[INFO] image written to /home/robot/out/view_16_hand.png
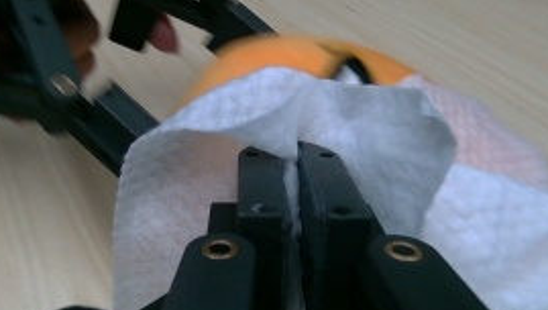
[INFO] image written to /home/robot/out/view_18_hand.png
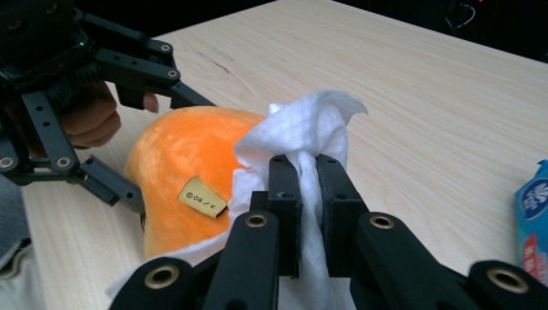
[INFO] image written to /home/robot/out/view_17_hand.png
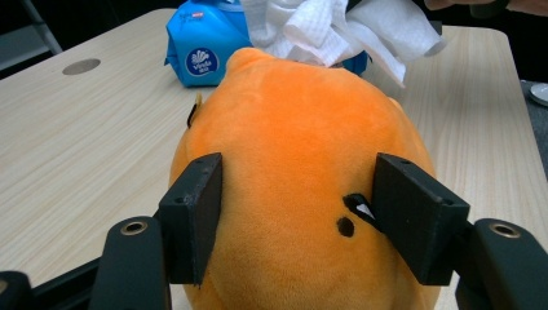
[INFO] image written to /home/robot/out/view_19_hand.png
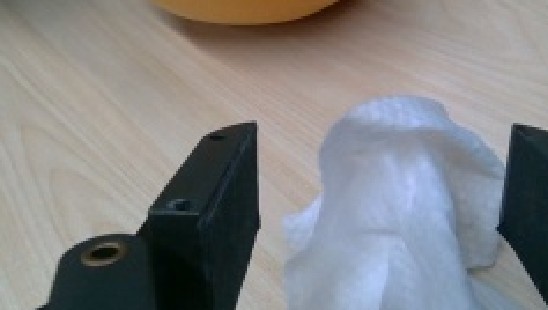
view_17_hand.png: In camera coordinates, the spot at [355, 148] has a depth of 4 in.
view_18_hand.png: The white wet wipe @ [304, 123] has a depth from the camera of 4 in.
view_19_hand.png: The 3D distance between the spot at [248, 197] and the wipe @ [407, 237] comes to 2 in.
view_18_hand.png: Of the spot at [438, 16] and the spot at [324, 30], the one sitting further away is the spot at [438, 16].
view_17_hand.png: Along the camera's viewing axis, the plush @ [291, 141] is 4 in out.
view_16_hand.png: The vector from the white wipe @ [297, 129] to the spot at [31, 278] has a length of 6 in.
